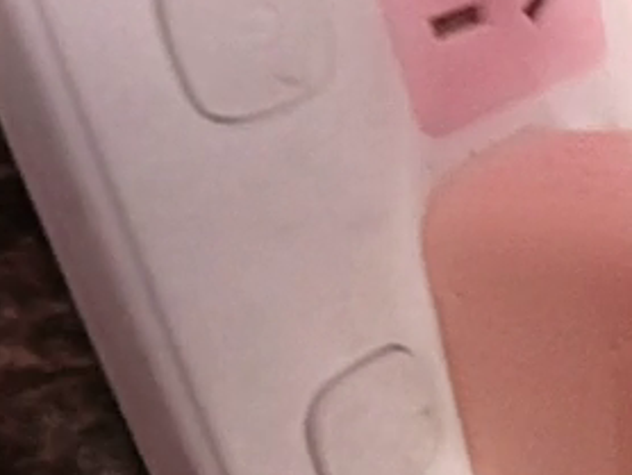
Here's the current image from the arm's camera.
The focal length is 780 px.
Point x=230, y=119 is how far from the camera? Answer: 6.7 cm
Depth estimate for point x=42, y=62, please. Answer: 6.0 cm
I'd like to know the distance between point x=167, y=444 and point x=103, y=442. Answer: 2.2 cm
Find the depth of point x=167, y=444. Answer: 7.6 cm
